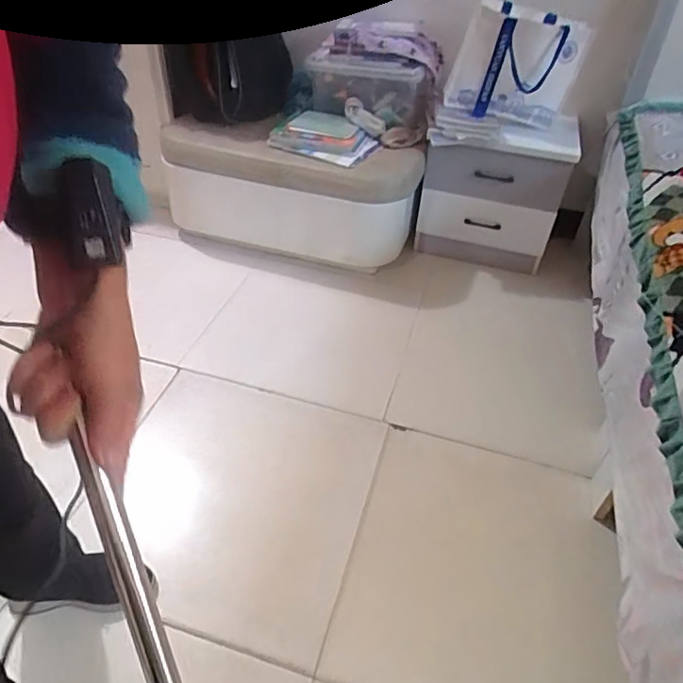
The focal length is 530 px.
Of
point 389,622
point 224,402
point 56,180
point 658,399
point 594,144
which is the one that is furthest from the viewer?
point 594,144

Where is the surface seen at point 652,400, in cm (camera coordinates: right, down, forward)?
(53.0, 10.1, 91.5)

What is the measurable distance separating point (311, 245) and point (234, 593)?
1.098 meters

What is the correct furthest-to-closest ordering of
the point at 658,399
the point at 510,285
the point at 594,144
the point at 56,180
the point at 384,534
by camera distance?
the point at 510,285 → the point at 594,144 → the point at 384,534 → the point at 658,399 → the point at 56,180

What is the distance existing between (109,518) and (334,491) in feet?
2.981

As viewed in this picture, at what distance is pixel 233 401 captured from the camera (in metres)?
1.448

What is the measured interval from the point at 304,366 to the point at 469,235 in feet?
2.444

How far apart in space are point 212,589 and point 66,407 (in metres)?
0.832

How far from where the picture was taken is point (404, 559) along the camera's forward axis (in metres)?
1.148

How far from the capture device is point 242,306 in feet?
5.914

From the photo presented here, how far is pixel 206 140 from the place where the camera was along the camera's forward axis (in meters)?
1.728

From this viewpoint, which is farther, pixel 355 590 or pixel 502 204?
pixel 502 204

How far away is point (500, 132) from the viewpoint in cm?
167.2

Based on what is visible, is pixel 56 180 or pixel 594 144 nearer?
pixel 56 180

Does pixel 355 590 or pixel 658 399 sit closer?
pixel 658 399

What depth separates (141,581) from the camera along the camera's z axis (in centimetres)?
39.0

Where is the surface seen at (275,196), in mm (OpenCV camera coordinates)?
(-216, -476, 1746)

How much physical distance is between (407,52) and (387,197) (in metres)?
0.491

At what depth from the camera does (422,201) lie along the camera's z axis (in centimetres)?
187.9

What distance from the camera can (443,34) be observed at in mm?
1784

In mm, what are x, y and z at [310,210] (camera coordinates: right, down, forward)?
(-101, -430, 1747)

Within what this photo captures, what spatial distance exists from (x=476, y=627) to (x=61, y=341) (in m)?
0.983

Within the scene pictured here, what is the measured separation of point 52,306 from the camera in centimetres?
36.9
